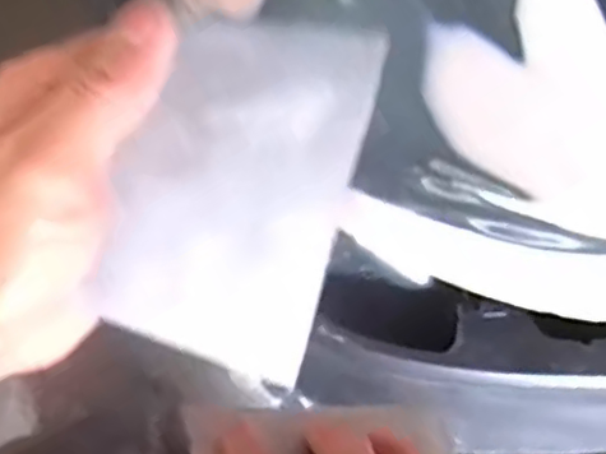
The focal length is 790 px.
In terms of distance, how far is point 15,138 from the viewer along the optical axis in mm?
230

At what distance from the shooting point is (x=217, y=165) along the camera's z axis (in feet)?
0.87

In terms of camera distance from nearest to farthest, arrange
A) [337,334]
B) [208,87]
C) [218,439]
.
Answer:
[208,87] → [218,439] → [337,334]

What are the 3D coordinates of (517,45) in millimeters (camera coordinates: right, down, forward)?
(97, -83, 373)

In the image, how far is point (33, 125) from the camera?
0.23 m

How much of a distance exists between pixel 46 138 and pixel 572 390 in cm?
46.1

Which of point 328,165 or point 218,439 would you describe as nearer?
point 328,165

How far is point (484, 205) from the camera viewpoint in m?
0.38

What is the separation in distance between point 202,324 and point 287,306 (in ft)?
0.10

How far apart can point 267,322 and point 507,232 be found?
0.16 meters

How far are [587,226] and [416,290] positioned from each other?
0.749ft

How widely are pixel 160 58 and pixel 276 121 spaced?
4.6 cm

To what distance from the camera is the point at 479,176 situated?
1.256ft

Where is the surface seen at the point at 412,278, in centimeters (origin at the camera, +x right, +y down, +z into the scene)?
(7.9, 3.8, 58.6)

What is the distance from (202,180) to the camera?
0.874 ft

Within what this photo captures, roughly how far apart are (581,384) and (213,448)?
34.7cm

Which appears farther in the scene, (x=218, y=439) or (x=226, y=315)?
(x=218, y=439)

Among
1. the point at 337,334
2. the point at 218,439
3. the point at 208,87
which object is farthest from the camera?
the point at 337,334

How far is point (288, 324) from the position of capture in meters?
0.28

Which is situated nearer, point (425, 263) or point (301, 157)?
point (301, 157)

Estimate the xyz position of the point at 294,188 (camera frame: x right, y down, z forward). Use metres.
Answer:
(-0.003, -0.013, 0.273)

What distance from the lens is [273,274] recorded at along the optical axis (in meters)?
0.28

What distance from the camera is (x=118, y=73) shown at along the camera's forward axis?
0.796ft
